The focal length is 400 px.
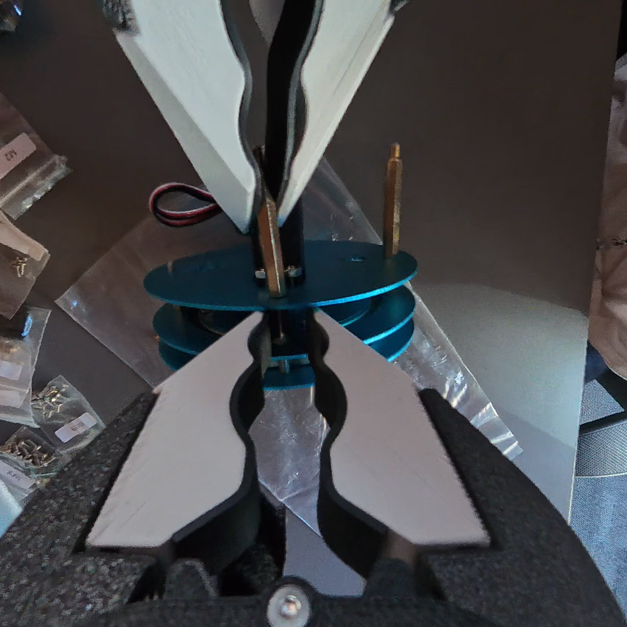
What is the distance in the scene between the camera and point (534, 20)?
228mm

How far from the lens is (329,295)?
5.42 inches

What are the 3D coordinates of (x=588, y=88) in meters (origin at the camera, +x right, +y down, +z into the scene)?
(0.152, -0.122, 0.244)

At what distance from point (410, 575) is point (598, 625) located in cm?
2.5

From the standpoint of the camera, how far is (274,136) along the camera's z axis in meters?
0.117

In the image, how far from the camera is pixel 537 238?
0.877 ft

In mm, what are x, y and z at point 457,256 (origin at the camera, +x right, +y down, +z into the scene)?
(90, -34, 263)

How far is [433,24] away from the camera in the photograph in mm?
221

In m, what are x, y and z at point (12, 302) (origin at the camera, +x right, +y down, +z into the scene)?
(-0.174, -0.005, 0.224)

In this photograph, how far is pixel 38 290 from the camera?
0.751 feet

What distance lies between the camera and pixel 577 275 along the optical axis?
280mm

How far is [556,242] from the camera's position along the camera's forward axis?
270 millimetres

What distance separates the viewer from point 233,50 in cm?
9.0

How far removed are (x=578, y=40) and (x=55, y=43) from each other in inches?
10.45
